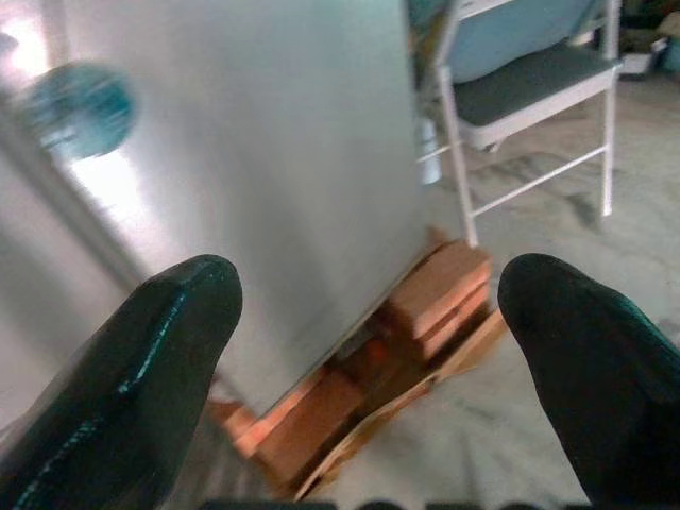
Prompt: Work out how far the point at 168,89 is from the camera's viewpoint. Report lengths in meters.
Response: 0.377 m

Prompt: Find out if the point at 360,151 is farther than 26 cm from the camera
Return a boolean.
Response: True

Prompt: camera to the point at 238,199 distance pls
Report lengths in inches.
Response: 18.6 in

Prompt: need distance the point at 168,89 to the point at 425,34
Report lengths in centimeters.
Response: 55.1 cm

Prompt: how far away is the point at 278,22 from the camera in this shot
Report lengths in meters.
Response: 0.428 m

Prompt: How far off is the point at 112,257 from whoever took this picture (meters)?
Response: 0.425 m

